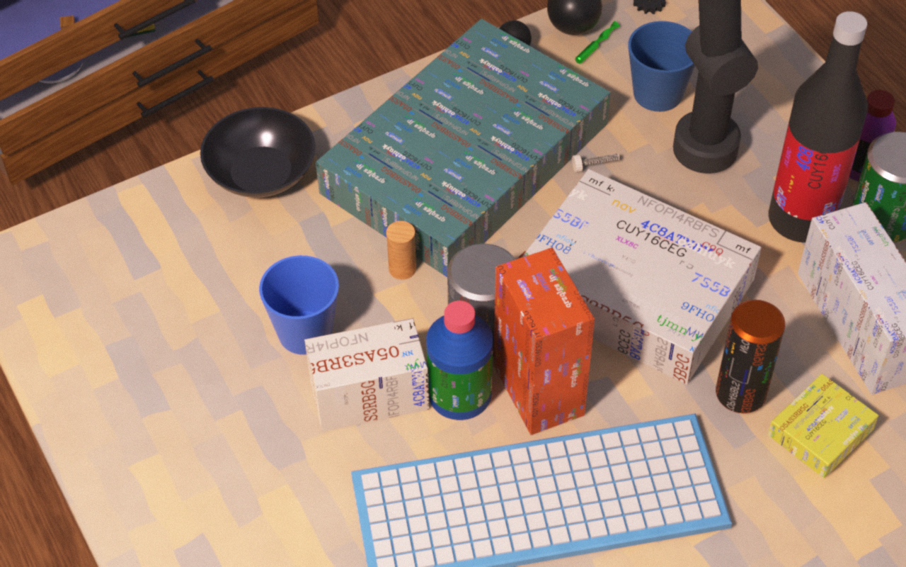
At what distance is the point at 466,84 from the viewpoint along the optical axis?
74.99 inches

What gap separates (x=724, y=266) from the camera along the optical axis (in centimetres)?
173.8

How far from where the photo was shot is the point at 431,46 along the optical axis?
3252mm

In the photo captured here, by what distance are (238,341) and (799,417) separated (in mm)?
593

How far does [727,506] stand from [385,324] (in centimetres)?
38.8

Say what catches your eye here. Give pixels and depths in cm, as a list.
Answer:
- cylinder [401, 250]: 176.3 cm

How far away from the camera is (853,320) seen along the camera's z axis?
1.699m

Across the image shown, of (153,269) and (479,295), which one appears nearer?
(479,295)

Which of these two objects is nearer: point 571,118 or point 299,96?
point 571,118

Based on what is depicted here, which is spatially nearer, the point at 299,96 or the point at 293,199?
the point at 293,199

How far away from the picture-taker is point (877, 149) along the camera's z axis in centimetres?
176.8

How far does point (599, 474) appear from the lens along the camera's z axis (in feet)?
5.364

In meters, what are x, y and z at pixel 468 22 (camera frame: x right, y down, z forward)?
(0.031, -0.524, 3.293)

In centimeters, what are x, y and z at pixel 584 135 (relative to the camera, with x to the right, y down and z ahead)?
(15.2, -17.1, 190.2)

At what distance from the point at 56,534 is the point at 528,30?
3.871 ft

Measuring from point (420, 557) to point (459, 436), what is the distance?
0.499ft

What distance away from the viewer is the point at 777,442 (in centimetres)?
167.4

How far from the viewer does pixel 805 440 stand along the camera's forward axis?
1644mm
